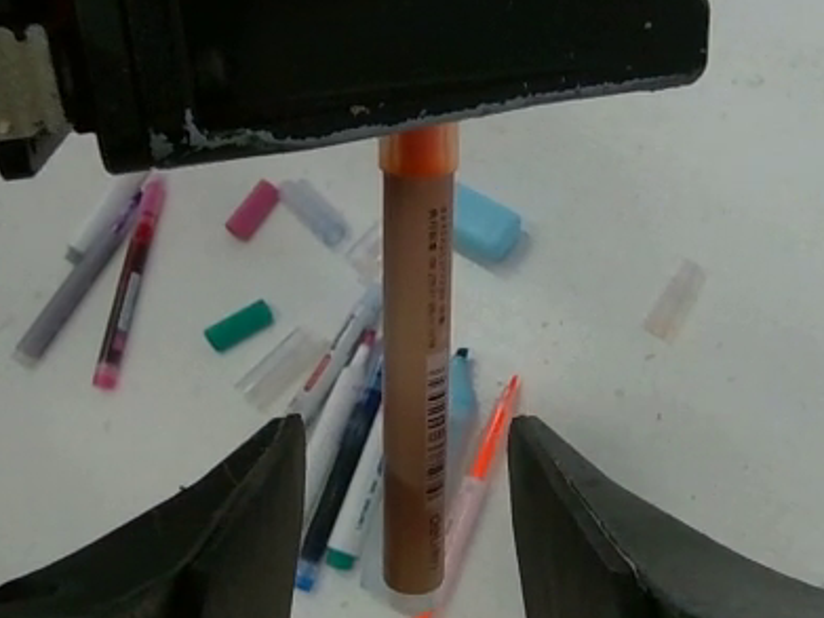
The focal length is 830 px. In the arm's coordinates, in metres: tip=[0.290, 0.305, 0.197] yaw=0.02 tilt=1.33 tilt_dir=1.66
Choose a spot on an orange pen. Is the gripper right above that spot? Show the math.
Orange pen: pixel (418, 334)
Going straight down, the gripper lands at: (403, 404)
Gap right in the image ≈ 0.008 m
Gap up in the image ≈ 0.004 m
Image right, in the arm's axes = (cos(yaw), sin(yaw)) = (cos(0.02), sin(0.02)) = (1.000, 0.020)
Image up, in the arm's axes = (-sin(yaw), cos(yaw)) = (-0.020, 1.000)
Move = gap right * image right + gap up * image up = 0.008 * (1.000, 0.020) + 0.004 * (-0.020, 1.000) = (0.008, 0.004) m
New position = tip + move = (0.290, 0.305) + (0.008, 0.004) = (0.298, 0.309) m
Length of the move = sqrt(0.008^2 + 0.004^2) = 0.009 m
Lined up (within 0.02 m)? 0.009 < 0.02, so yes
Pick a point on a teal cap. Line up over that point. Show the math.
Teal cap: pixel (237, 327)
Going straight down, the gripper lands at: (403, 404)
Gap right in the image ≈ -0.135 m
Gap up in the image ≈ 0.105 m
Image right, in the arm's axes = (cos(yaw), sin(yaw)) = (cos(0.02), sin(0.02)) = (1.000, 0.020)
Image up, in the arm's axes = (-sin(yaw), cos(yaw)) = (-0.020, 1.000)
Move = gap right * image right + gap up * image up = -0.135 * (1.000, 0.020) + 0.105 * (-0.020, 1.000) = (-0.137, 0.102) m
New position = tip + move = (0.290, 0.305) + (-0.137, 0.102) = (0.153, 0.407) m
Length of the move = sqrt((-0.137)^2 + 0.102^2) = 0.171 m
Lined up to begin with (within 0.02 m)? 0.171 >= 0.02, so no
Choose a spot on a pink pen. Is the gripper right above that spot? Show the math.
Pink pen: pixel (127, 285)
Going straight down, the gripper lands at: (403, 404)
Gap right in the image ≈ -0.197 m
Gap up in the image ≈ 0.135 m
Image right, in the arm's axes = (cos(yaw), sin(yaw)) = (cos(0.02), sin(0.02)) = (1.000, 0.020)
Image up, in the arm's axes = (-sin(yaw), cos(yaw)) = (-0.020, 1.000)
Move = gap right * image right + gap up * image up = -0.197 * (1.000, 0.020) + 0.135 * (-0.020, 1.000) = (-0.200, 0.131) m
New position = tip + move = (0.290, 0.305) + (-0.200, 0.131) = (0.090, 0.436) m
Length of the move = sqrt((-0.200)^2 + 0.131^2) = 0.239 m
Lined up (within 0.02 m)? 0.239 >= 0.02, so no
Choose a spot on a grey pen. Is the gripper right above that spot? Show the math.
Grey pen: pixel (79, 273)
Going straight down, the gripper lands at: (403, 404)
Gap right in the image ≈ -0.226 m
Gap up in the image ≈ 0.146 m
Image right, in the arm's axes = (cos(yaw), sin(yaw)) = (cos(0.02), sin(0.02)) = (1.000, 0.020)
Image up, in the arm's axes = (-sin(yaw), cos(yaw)) = (-0.020, 1.000)
Move = gap right * image right + gap up * image up = -0.226 * (1.000, 0.020) + 0.146 * (-0.020, 1.000) = (-0.229, 0.141) m
New position = tip + move = (0.290, 0.305) + (-0.229, 0.141) = (0.061, 0.446) m
Length of the move = sqrt((-0.229)^2 + 0.141^2) = 0.269 m
Lined up (within 0.02 m)? 0.269 >= 0.02, so no
